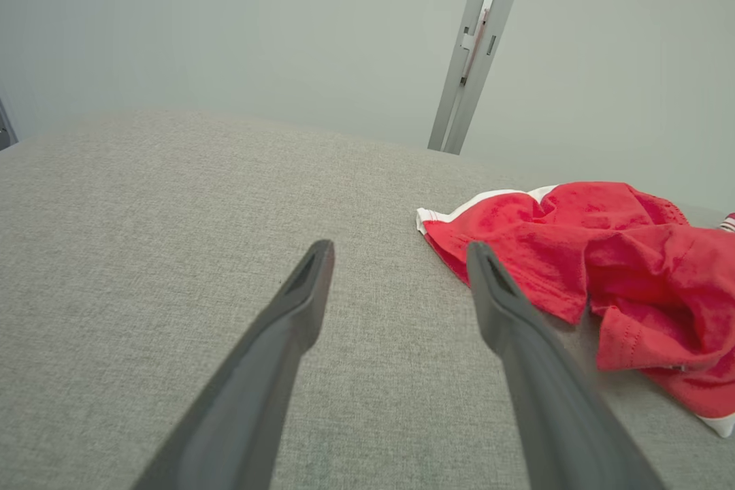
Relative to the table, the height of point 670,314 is 4.1 centimetres.
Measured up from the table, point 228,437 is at 11.0 centimetres.
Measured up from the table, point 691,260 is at 7.6 centimetres.
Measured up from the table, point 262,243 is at 0.0 centimetres.
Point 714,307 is 6.5 centimetres above the table.
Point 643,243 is 6.9 centimetres above the table.
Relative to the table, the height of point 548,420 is 12.0 centimetres.
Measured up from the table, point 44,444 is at 0.0 centimetres.
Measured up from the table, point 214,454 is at 11.0 centimetres.
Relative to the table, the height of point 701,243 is 8.3 centimetres.
